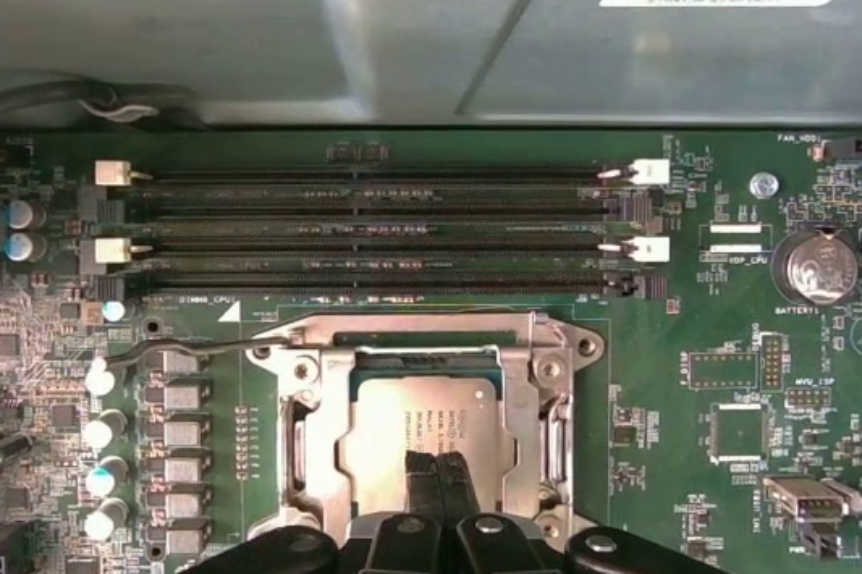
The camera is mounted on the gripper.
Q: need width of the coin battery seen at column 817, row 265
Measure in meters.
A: 0.023
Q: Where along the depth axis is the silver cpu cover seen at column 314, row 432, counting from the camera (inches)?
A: 7.0
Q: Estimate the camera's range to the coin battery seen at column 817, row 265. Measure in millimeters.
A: 180
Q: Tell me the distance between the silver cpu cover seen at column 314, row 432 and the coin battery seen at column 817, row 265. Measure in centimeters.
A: 15.0
